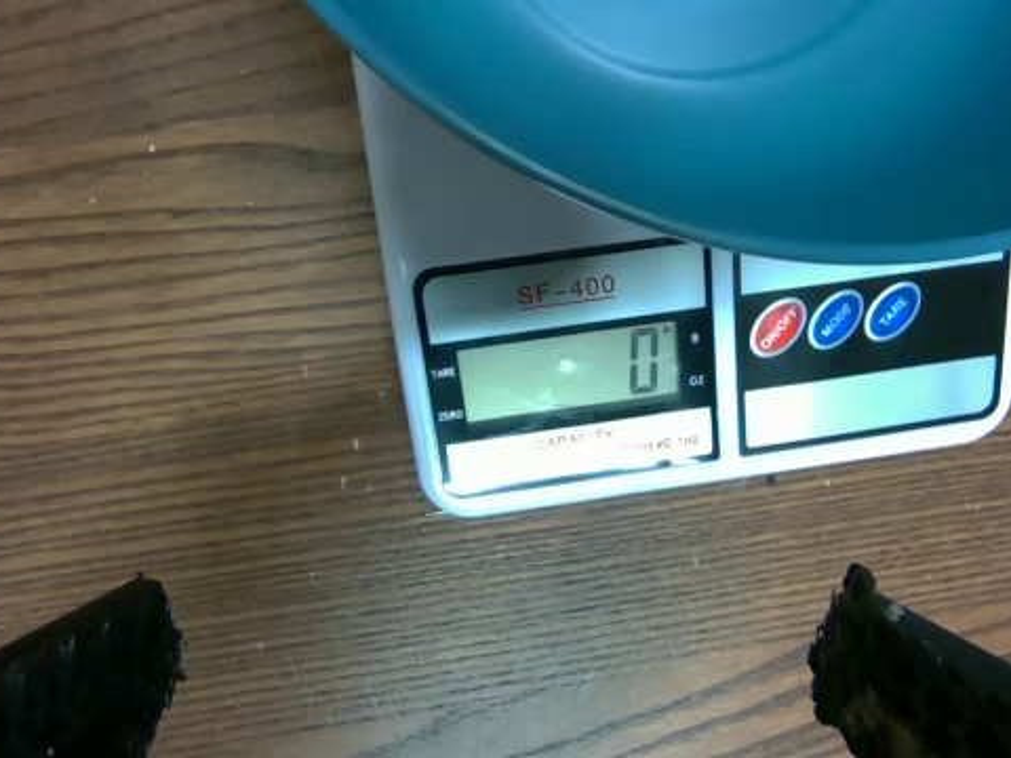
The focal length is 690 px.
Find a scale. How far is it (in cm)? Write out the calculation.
Pixel: (632, 361)
Endpoints: (388, 283), (960, 444)
Size in the image = √((960 − 388)² + (444 − 283)²) = 594 px
Actual size ≈ 15.0 cm
Distance from the camera = focal length × actual size / size in the image = 690 × 15.0 / 594 = 17.4 cm
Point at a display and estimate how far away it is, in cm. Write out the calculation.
Pixel: (548, 375)
Endpoints: (461, 387), (676, 357)
Size in the image = √((676 − 461)² + (387 − 357)²) = 217 px
Actual size ≈ 5.1 cm
Distance from the camera = focal length × actual size / size in the image = 690 × 5.1 / 217 = 16.2 cm
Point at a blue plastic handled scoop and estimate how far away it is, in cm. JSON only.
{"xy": [811, 129], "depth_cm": 13.7}
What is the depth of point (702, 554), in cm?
19.0
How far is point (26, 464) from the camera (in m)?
0.174
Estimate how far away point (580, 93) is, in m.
0.146
